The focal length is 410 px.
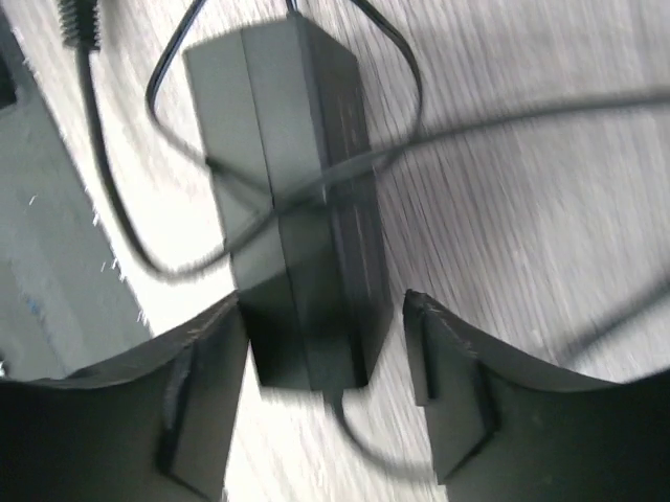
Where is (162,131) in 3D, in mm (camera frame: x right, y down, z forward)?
(-74, -51, 174)

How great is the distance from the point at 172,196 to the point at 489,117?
13.4 cm

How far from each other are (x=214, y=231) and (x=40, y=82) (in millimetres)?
103

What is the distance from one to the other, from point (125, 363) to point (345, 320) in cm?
5.4

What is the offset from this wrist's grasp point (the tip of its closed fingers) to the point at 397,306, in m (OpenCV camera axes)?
(0.028, 0.005, 0.021)

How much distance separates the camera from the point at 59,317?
21.4cm

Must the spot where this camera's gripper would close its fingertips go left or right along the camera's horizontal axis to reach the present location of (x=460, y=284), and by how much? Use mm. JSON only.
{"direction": "right", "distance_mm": 52}

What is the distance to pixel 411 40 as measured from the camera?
14.4 centimetres

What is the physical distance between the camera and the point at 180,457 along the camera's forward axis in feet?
0.278

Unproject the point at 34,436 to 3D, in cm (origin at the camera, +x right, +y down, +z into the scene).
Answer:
(-3.7, 2.3, 4.9)

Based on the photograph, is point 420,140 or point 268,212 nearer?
point 268,212

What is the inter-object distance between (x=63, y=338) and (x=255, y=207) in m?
0.175

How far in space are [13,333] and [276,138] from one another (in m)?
0.216

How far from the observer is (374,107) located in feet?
0.500

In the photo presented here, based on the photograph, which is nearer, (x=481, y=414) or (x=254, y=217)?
(x=481, y=414)

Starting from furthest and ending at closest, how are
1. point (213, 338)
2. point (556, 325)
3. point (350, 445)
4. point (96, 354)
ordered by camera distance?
point (96, 354) → point (350, 445) → point (556, 325) → point (213, 338)

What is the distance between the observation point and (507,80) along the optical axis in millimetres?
140

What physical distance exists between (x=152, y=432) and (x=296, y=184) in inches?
2.50

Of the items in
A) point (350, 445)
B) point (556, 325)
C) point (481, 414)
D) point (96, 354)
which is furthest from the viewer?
point (96, 354)

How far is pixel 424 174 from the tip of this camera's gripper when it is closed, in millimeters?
59

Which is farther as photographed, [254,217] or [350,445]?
[350,445]

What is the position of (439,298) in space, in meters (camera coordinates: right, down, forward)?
(0.041, 0.019, 0.165)

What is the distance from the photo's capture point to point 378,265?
148 millimetres

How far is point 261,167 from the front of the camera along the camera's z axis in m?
0.106

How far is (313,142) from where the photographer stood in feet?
0.332

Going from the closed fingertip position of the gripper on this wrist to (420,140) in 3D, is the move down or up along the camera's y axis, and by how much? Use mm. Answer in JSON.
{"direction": "up", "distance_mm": 59}

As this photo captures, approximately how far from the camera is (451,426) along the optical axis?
0.317 feet
